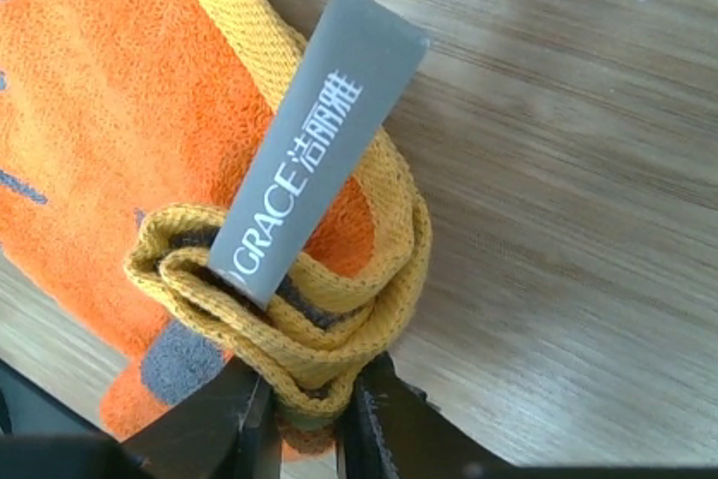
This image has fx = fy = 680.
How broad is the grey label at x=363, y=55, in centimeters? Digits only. 1.3
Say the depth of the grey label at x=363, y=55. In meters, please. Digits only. 0.087
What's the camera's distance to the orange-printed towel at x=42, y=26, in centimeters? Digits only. 14.6
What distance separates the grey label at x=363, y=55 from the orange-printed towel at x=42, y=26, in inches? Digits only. 3.6
